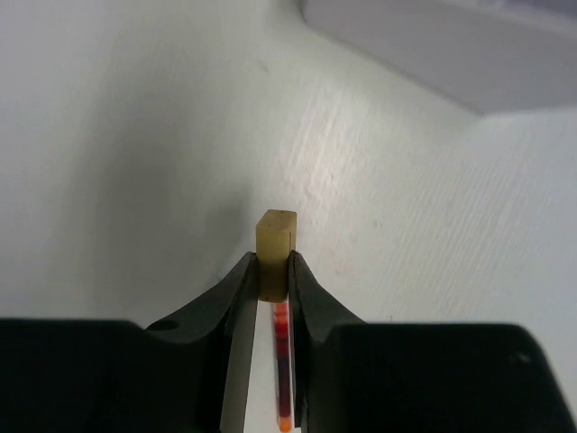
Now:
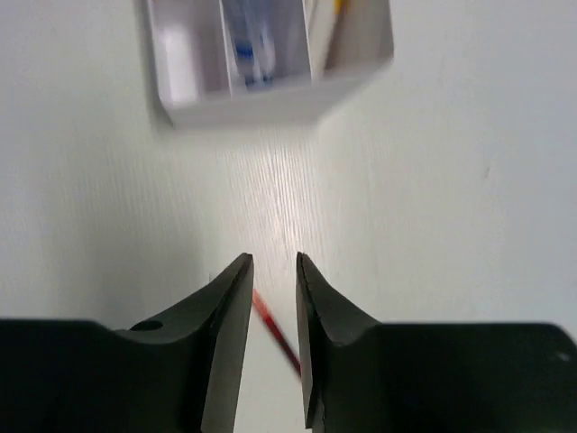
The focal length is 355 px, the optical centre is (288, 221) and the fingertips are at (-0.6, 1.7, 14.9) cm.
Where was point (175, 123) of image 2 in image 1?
[306, 11]
